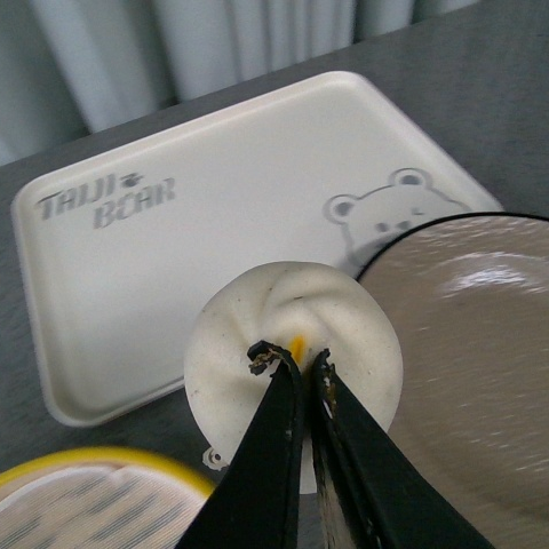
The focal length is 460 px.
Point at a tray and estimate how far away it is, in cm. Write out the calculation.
Position in the image: (311, 170)
Edges: (31, 317), (429, 138)
Size in pixels = √((429 − 31)² + (317 − 138)²) = 436 px
Physical size ≈ 38.5 cm
Distance from the camera = focal length × physical size / size in pixels = 460 × 38.5 / 436 = 40.6 cm
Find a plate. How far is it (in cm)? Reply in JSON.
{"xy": [502, 305], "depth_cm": 30.8}
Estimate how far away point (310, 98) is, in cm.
50.8
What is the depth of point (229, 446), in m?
0.102
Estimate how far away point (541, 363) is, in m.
0.286
